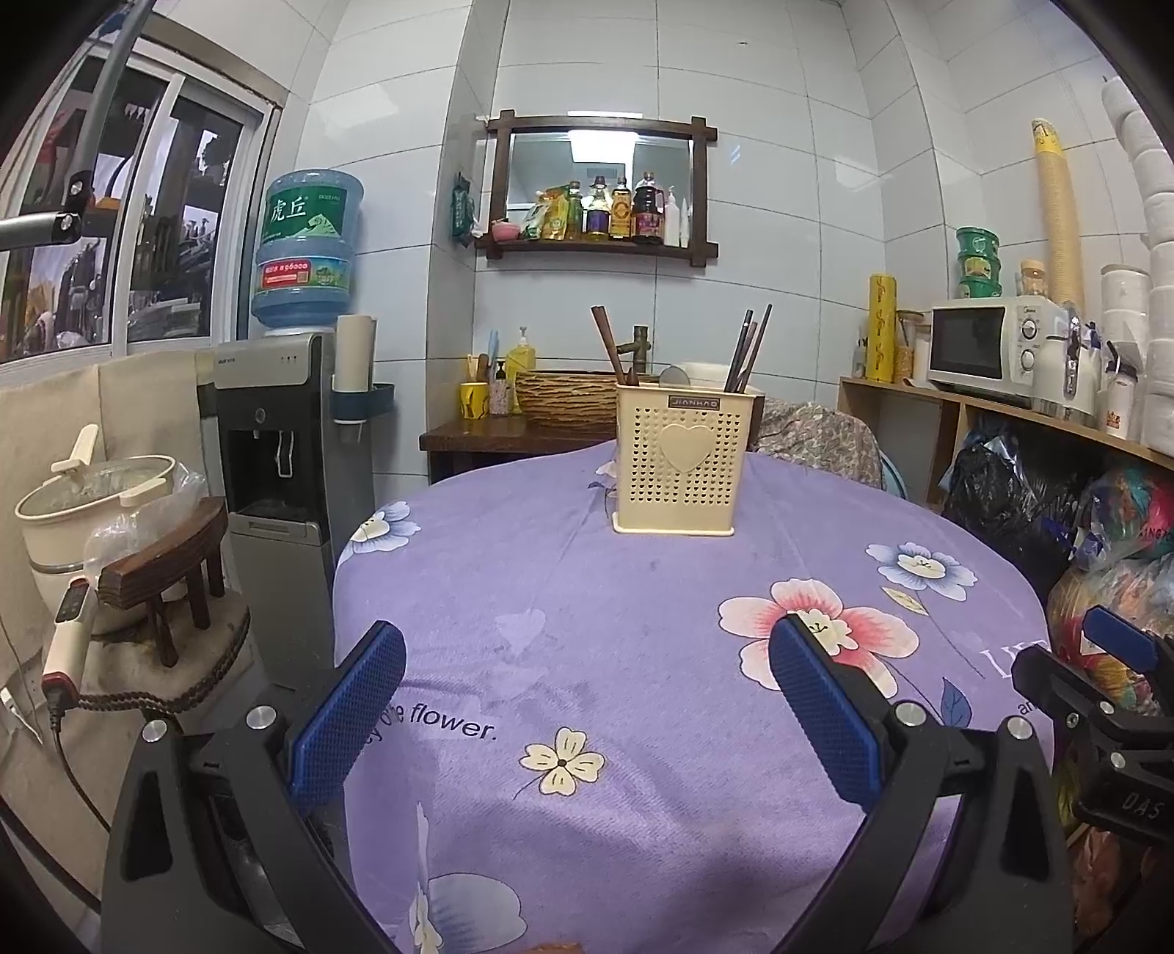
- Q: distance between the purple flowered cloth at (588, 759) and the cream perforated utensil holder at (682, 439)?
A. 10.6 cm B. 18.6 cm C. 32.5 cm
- C.
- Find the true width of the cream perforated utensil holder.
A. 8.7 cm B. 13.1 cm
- B.
